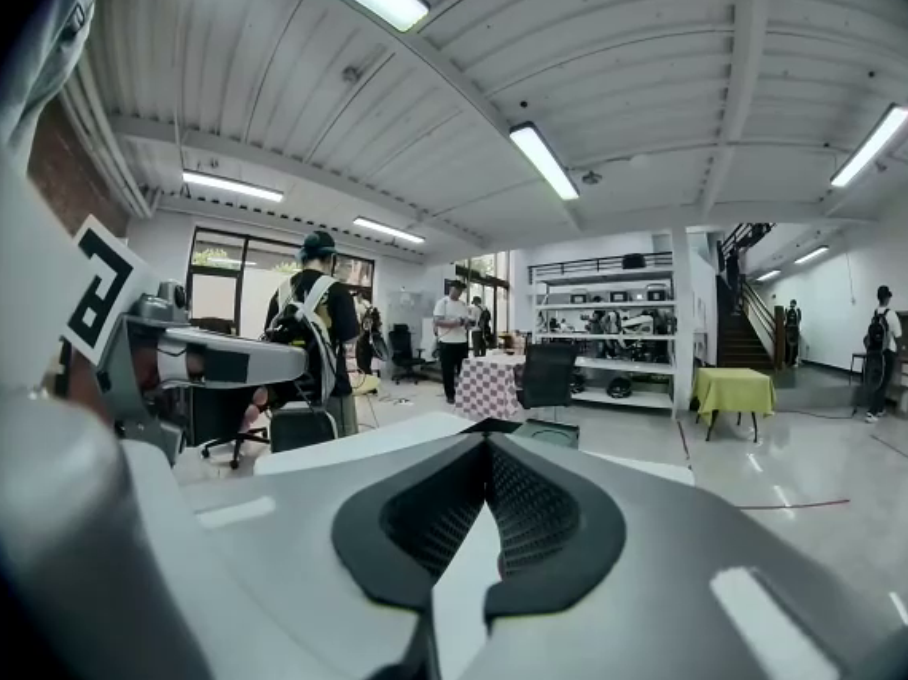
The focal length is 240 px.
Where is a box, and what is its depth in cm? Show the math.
Position in the image: (550, 430)
Endpoints: (517, 426), (579, 438)
Size in pixels = sqrt((579 - 517)^2 + (438 - 426)^2) = 63 px
Actual size: about 14.7 cm
Depth = focal length * actual size / size in pixels = 240 * 14.7 / 63 = 56.0 cm
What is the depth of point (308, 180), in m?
2.143
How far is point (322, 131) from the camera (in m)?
1.663
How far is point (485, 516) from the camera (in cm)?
34.7
